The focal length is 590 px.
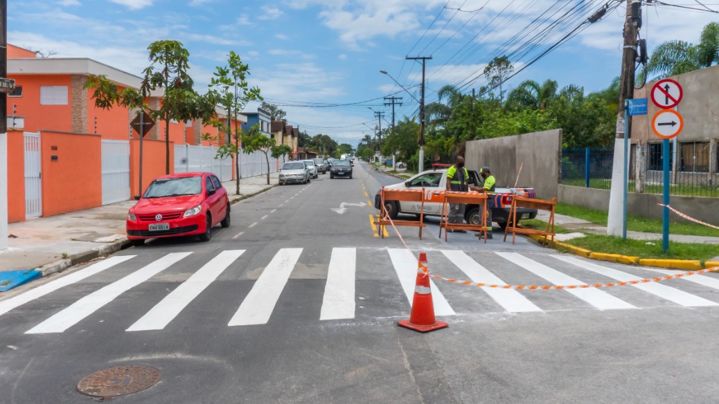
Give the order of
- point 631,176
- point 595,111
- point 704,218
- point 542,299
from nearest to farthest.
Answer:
1. point 542,299
2. point 704,218
3. point 631,176
4. point 595,111

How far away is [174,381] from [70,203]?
49.1 ft

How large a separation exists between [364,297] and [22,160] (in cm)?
1130

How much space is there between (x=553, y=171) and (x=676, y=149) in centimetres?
532

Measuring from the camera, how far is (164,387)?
15.3 feet

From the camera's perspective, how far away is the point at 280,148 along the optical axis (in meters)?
50.7

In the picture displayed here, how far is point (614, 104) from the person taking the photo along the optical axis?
38.7 m

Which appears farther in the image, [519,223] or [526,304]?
[519,223]

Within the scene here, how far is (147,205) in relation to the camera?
12831 millimetres

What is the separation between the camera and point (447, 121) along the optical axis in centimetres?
5195

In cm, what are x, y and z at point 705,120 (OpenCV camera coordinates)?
(1215, -290, 2123)

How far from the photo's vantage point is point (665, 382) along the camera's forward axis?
4.84 meters

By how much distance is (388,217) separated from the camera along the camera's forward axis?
15.3m

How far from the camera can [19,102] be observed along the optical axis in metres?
26.6

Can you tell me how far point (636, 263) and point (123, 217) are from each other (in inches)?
530

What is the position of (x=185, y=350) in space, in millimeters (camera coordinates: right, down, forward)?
(-1655, 1410, 5558)

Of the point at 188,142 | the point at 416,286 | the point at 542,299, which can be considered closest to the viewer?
the point at 416,286

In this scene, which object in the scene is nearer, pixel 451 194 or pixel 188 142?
pixel 451 194

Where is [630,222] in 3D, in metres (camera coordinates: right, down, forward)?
(7.03, 0.52, 15.67)

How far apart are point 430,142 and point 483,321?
47.2m

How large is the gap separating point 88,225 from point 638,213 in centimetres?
1488

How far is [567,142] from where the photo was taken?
110 feet

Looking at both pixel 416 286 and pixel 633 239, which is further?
pixel 633 239
